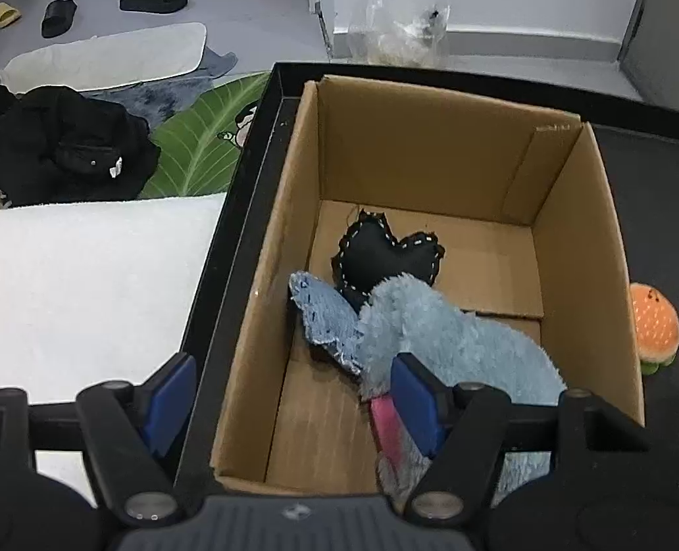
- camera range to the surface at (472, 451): 0.08 m
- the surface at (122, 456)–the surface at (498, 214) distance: 0.27 m
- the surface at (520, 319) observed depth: 0.26 m
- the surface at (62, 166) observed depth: 0.78 m
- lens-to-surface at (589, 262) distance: 0.21 m
